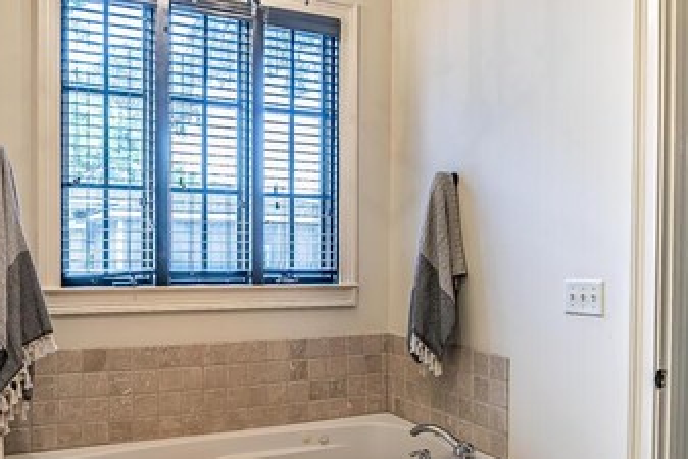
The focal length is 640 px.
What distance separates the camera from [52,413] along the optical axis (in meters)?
2.58

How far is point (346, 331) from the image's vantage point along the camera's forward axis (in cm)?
328

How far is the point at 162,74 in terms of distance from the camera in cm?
291

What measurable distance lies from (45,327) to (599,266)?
1924 mm

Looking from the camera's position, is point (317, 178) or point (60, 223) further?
point (317, 178)

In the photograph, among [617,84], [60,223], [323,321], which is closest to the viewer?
[617,84]

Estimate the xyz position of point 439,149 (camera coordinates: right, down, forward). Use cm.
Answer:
(44, -37, 307)

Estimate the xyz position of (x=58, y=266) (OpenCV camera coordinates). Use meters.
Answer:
(-1.21, 0.16, 2.63)

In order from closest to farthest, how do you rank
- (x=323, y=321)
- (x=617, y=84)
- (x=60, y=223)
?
1. (x=617, y=84)
2. (x=60, y=223)
3. (x=323, y=321)

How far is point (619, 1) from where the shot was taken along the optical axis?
2.19 m

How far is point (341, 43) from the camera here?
3336 millimetres

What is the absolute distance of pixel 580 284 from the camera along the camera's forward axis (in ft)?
7.50

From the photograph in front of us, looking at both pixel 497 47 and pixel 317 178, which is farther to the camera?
pixel 317 178

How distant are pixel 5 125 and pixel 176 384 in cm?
132

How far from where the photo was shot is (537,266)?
2494mm

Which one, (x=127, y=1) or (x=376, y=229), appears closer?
(x=127, y=1)

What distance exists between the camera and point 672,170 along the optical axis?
205cm

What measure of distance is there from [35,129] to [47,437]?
129cm

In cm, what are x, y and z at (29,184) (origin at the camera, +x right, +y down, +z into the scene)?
(-131, -18, 261)

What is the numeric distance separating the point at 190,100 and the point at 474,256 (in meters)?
1.47

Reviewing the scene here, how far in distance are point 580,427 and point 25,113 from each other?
2.47m

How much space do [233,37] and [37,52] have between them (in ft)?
2.94

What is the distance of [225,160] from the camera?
307cm
